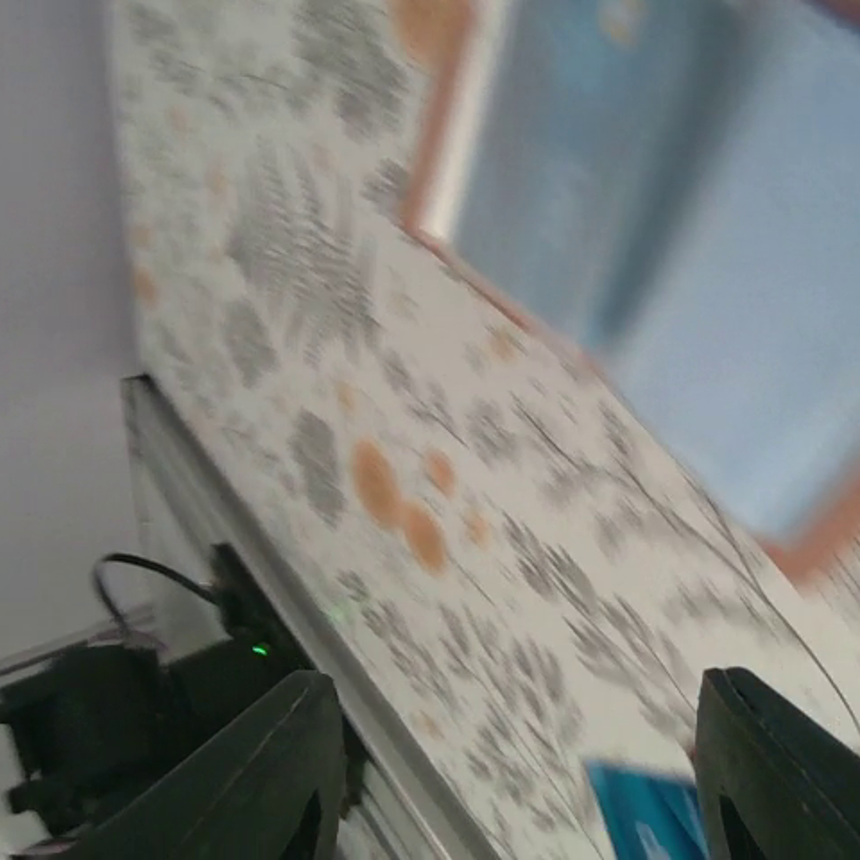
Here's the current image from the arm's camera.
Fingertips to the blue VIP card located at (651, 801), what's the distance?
178 mm.

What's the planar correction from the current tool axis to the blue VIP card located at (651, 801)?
39 mm right, then 140 mm down.

